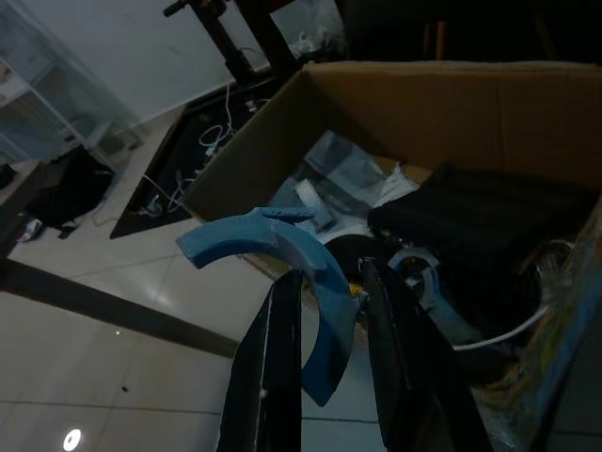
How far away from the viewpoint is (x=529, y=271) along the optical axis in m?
0.342

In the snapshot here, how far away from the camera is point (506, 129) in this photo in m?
0.391

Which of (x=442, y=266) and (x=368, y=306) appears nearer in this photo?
(x=368, y=306)

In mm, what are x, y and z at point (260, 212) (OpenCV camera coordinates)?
(-14, -3, 126)

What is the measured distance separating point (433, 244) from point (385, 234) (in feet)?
0.233

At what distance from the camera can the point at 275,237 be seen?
0.117m

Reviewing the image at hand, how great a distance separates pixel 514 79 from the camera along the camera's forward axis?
0.342 m

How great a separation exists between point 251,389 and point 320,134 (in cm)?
58.6

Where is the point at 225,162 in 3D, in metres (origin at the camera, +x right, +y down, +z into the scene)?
(-0.105, -0.081, 0.521)

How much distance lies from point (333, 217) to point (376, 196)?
7.0 cm

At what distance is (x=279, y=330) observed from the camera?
7.8 centimetres

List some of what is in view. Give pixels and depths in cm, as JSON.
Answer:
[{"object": "curved blue plastic scrap", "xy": [281, 250], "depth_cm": 11.6}]

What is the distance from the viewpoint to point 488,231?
0.359 m

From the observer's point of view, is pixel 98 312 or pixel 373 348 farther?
pixel 98 312

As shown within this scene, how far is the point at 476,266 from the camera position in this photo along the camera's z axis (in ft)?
1.124

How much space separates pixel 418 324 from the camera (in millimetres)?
79

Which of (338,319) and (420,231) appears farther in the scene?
(420,231)

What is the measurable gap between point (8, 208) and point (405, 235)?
59.7 cm
